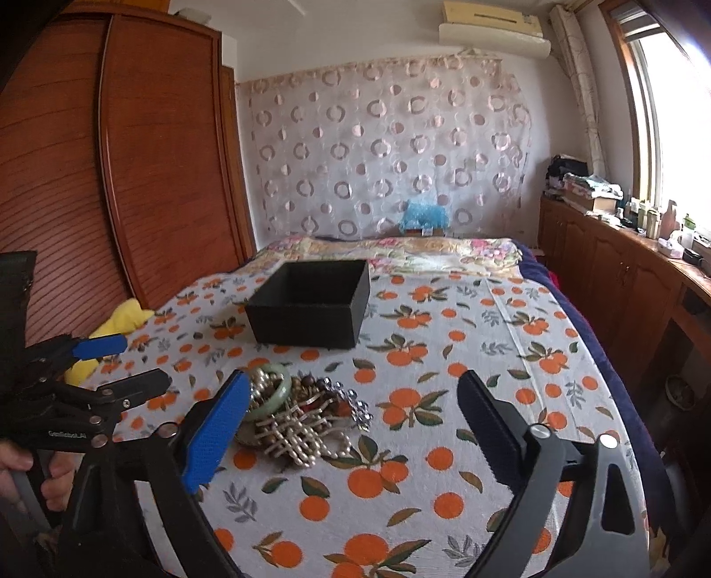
Which one is more distant from the lens: the spot at pixel x=338, y=176 or the spot at pixel x=213, y=186?
the spot at pixel x=338, y=176
Which one is more distant from the lens: the spot at pixel x=314, y=189 or the spot at pixel x=373, y=254?
the spot at pixel x=314, y=189
Which one is more distant from the lens: the spot at pixel x=393, y=202 or the spot at pixel x=237, y=229?
the spot at pixel x=393, y=202
Can you tell how far the spot at pixel x=532, y=169 is from the camera? Round it.
about 1.6 m
